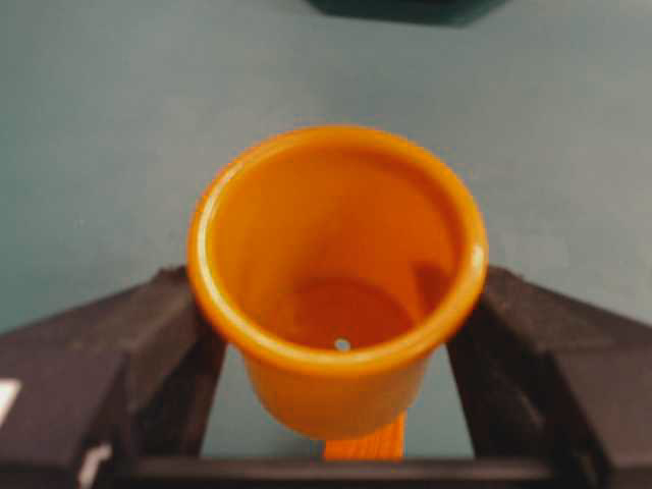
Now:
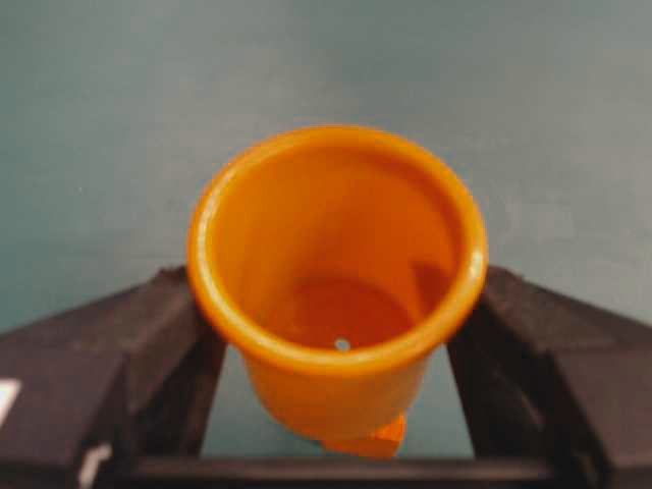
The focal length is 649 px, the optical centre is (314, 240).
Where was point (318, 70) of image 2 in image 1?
[316, 104]
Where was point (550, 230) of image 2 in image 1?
[545, 261]
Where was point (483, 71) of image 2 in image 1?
[477, 104]
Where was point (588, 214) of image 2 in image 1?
[582, 245]
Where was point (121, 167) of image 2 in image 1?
[124, 201]
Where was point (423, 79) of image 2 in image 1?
[419, 113]
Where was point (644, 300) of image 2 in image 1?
hidden
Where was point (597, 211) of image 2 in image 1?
[590, 242]
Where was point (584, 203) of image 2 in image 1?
[577, 234]
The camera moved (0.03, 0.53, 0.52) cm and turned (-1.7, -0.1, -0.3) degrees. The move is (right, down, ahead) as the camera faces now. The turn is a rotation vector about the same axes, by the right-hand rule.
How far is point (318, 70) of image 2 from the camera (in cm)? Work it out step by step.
In image 1: (316, 104)
Lens distortion: small
Corrected for the turn = (316, 104) rotated by (1.7, 0.1, 0.3) degrees = (318, 84)
Disparity in y = 84 − 70 = 14 px
Pixels from centre = 84 − 240 = -156 px
Depth = (focal length × move down − pixels from centre × move ahead) ÷ disparity = (649 × 0.53 − (-156) × 0.52) ÷ 14 = (343.97 − (-81.12)) ÷ 14 = 425.09 ÷ 14 = 30.4 cm
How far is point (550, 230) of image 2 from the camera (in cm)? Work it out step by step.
In image 1: (545, 261)
Lens distortion: small
Corrected for the turn = (545, 261) rotated by (1.7, 0.1, 0.3) degrees = (546, 243)
Disparity in y = 243 − 230 = 13 px
Pixels from centre = 243 − 240 = 3 px
Depth = (focal length × move down − pixels from centre × move ahead) ÷ disparity = (649 × 0.53 − 3 × 0.52) ÷ 13 = (343.97 − 1.56) ÷ 13 = 342.41 ÷ 13 = 26.3 cm
